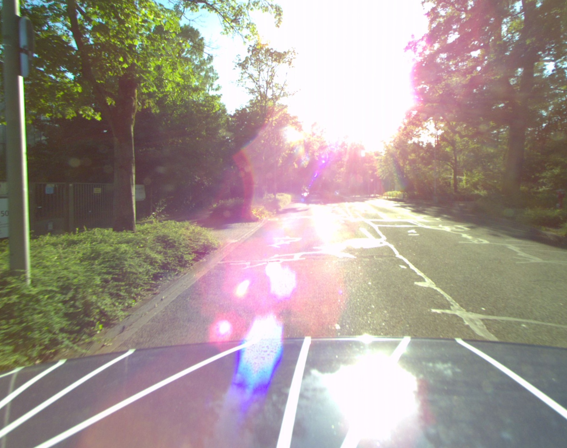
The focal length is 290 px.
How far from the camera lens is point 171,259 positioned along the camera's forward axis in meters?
5.78

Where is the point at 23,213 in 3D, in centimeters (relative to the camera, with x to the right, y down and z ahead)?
(-696, -35, 859)

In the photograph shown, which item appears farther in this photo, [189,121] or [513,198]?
[513,198]

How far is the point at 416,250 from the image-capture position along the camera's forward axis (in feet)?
27.7

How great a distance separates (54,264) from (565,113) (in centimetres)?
3978

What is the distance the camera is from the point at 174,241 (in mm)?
6656

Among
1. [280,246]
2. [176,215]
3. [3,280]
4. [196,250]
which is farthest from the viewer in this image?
[176,215]

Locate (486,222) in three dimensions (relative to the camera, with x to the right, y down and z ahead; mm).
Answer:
(11088, -91, 15219)

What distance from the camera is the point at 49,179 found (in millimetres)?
14762

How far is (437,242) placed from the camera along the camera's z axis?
965cm

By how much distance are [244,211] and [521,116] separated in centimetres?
1763

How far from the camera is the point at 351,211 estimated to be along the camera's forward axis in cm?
2319

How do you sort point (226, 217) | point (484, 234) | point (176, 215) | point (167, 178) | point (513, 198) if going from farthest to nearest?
point (513, 198)
point (176, 215)
point (226, 217)
point (167, 178)
point (484, 234)

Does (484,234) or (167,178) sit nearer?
(484,234)

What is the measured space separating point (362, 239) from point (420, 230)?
357 cm

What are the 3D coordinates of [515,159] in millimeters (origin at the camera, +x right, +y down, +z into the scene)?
(17494, -4810, 20244)

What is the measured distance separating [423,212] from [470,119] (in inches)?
319

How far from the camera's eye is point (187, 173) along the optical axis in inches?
579

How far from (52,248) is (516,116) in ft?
76.4

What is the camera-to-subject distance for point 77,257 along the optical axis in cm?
524

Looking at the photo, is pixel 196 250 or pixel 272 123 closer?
pixel 196 250

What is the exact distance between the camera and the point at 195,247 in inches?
276

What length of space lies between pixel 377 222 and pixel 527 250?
7.70 metres
